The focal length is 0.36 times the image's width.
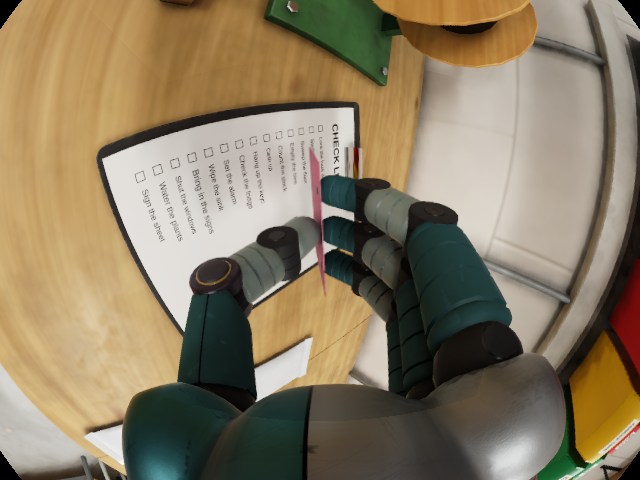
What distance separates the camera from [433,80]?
0.406m

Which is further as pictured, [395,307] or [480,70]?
[480,70]

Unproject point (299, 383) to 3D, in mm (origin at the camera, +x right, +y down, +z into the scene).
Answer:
(-47, 332, 462)

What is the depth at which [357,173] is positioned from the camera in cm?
32.1

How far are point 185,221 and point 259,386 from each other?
31.0 centimetres

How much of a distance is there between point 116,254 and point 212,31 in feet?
0.675

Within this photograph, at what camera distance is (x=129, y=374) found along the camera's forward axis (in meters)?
0.162

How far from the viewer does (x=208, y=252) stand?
0.205 metres

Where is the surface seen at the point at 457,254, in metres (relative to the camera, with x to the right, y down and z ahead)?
(0.053, 0.006, 0.077)

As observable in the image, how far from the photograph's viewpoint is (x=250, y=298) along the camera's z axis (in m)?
0.140

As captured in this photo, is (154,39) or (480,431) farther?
(154,39)

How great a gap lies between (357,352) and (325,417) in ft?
2.455

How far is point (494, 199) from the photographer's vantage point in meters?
0.380

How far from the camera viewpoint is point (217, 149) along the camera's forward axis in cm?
17.6

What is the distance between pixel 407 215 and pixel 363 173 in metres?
0.262

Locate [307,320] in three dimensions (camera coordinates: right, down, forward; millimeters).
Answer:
(-22, 141, 387)

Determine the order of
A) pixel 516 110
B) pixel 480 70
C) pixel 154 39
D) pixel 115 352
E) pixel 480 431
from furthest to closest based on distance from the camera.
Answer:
pixel 480 70 > pixel 516 110 > pixel 115 352 > pixel 154 39 > pixel 480 431

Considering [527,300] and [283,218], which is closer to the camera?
[283,218]

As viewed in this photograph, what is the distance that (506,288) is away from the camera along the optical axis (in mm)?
382

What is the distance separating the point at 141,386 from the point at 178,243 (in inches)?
7.52

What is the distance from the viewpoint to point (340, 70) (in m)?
0.245

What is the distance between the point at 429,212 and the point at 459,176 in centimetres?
41.9

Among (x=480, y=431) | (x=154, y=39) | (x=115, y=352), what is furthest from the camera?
(x=115, y=352)
